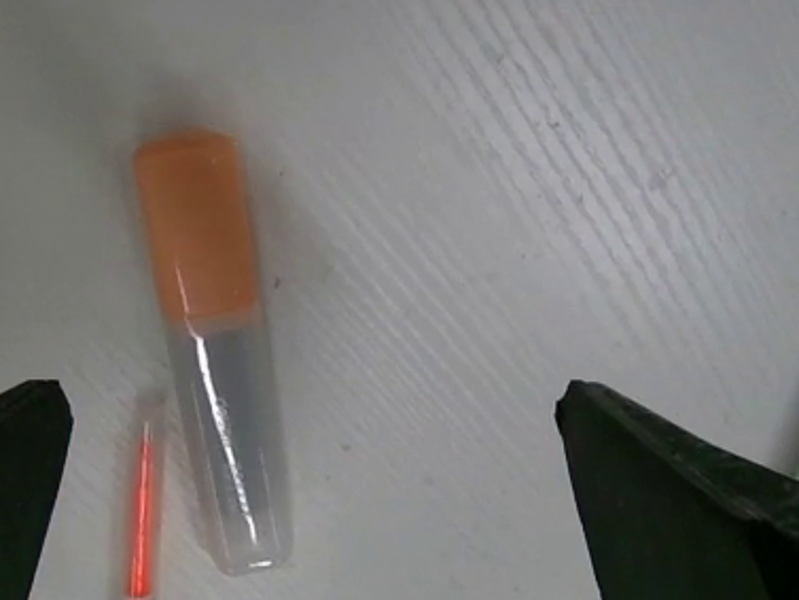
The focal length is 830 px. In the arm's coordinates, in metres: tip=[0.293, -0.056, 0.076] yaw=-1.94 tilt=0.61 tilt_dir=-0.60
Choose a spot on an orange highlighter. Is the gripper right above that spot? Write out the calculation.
Orange highlighter: pixel (191, 172)
Going straight down, the gripper lands at: (279, 291)
Error right in the image ≈ -0.020 m
Error up in the image ≈ 0.034 m
Image right, in the arm's axes = (cos(yaw), sin(yaw)) = (cos(-1.94), sin(-1.94)) = (-0.361, -0.933)
Image up, in the arm's axes = (-sin(yaw), cos(yaw)) = (0.933, -0.361)
Move = error right × image right + error up × image up = -0.020 × (-0.361, -0.933) + 0.034 × (0.933, -0.361) = (0.039, 0.006) m
New position = tip + move = (0.293, -0.056) + (0.039, 0.006) = (0.332, -0.050) m
Length of the move = √(0.039² + 0.006²) = 0.039 m
Lined up (within 0.02 m)? 0.039 ≥ 0.02, so no
